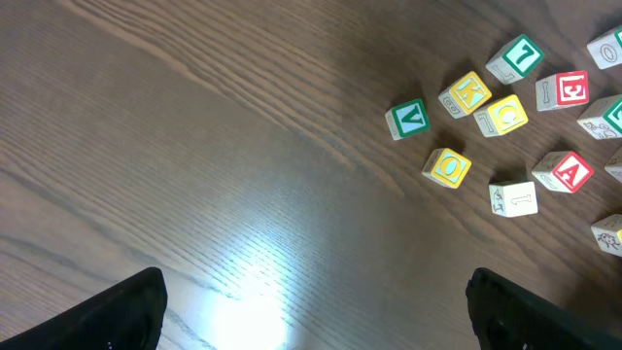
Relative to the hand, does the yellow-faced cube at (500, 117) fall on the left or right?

Right, I think.

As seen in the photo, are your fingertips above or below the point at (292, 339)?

The fingertips appear above the point at (292, 339) in the photo.

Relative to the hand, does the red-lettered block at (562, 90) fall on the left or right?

Right, I think.

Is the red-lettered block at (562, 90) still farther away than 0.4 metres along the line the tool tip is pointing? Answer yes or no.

No.

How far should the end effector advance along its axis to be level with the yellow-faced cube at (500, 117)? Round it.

About 9 inches, forward only.

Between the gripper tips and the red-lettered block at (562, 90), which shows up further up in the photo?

In the photo, the red-lettered block at (562, 90) appears further up.

